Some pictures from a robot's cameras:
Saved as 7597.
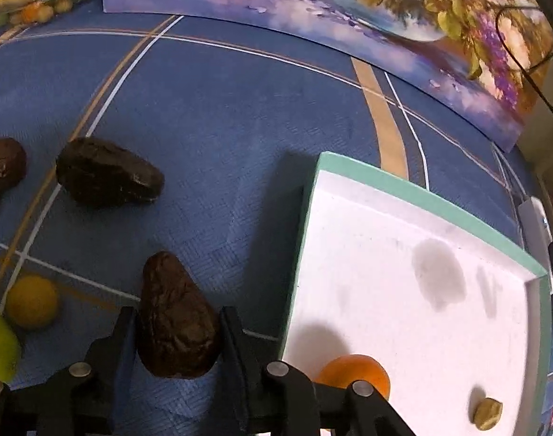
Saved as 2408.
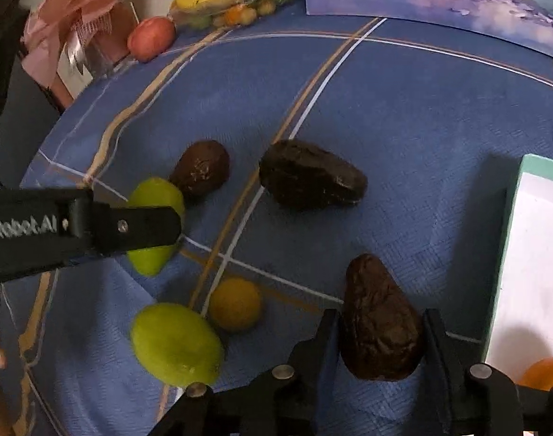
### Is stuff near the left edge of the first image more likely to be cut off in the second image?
No.

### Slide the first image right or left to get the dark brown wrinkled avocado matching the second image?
Right.

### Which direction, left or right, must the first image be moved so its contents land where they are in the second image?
Right.

